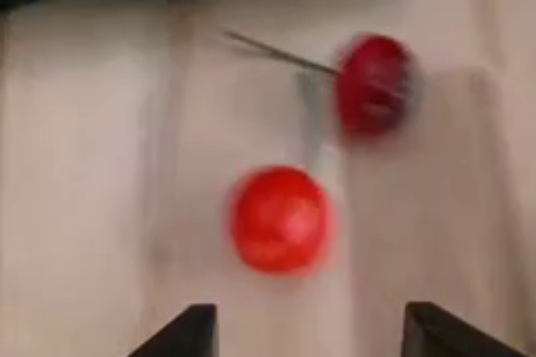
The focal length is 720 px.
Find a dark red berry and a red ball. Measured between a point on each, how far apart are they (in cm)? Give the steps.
Dark red berry: pixel (373, 80), depth ≈ 16.6 cm
Red ball: pixel (282, 220), depth ≈ 16.3 cm
Difference in the image plane ≈ 3.8 cm
Depth difference = 16.6 - 16.3 = 0.3 cm
Distance = √(difference in the image plane² + depth difference²) = √(3.8² + 0.3²) = 3.8 cm
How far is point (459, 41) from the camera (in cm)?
18.5
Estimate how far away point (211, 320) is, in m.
0.100
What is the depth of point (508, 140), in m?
0.178
